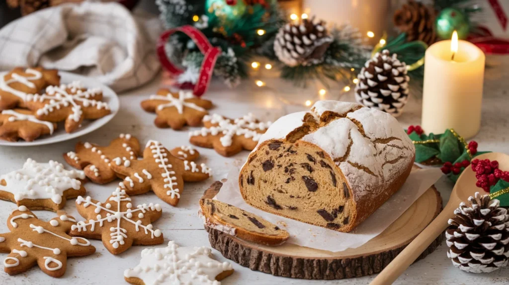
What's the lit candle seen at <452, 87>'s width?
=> About 6.9 centimeters, judging by the image.
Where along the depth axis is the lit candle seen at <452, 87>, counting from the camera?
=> 103.5 centimeters or so.
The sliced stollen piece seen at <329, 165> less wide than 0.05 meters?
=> no
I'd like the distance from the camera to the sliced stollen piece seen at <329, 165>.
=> About 86.5 centimeters from the camera.
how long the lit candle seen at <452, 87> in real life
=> Roughly 11.3 centimeters.
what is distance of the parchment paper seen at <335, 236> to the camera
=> Estimated at 87.6 centimeters.
